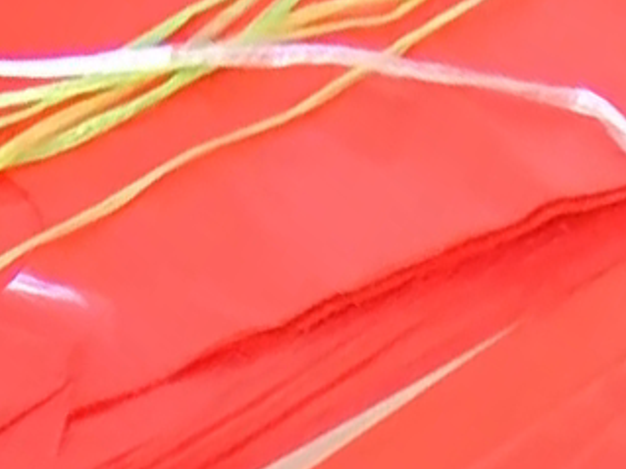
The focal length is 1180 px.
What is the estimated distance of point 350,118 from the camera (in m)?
0.51

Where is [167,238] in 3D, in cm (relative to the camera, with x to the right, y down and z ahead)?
(-5.9, 0.2, 47.7)

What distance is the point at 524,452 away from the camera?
0.44 meters

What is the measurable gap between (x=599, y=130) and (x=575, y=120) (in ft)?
0.03

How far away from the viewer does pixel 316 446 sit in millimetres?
449

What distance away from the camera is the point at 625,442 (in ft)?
1.46

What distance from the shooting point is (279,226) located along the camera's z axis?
0.49m

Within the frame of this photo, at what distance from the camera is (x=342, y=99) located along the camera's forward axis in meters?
0.51

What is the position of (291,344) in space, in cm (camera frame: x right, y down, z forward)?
(-0.8, 4.2, 45.7)

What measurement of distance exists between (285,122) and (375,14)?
7.1 cm

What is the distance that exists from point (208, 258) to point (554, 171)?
0.15m

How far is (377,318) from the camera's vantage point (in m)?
0.47

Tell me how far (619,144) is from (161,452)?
0.23 m

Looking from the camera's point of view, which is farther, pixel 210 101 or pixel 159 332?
pixel 210 101

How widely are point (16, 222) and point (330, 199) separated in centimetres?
13.1

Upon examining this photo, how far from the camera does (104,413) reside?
44.0 cm

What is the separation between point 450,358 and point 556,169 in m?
0.10

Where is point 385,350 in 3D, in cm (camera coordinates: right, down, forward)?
(2.8, 4.5, 46.5)

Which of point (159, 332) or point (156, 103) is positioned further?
point (156, 103)

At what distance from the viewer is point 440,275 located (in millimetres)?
479
